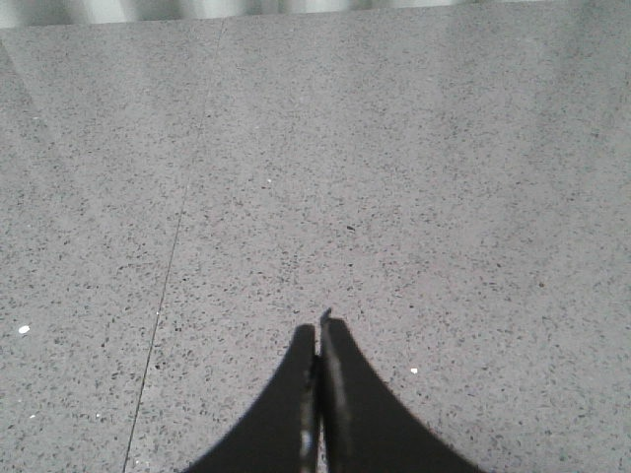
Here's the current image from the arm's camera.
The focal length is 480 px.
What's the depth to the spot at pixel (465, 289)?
around 303 mm

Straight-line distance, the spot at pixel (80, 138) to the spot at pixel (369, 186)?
around 255 mm

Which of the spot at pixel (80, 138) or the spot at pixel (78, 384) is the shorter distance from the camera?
the spot at pixel (78, 384)

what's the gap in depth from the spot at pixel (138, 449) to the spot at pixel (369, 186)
around 129 mm

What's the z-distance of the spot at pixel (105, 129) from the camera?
around 433 mm

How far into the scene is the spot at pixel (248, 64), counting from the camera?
around 508 mm

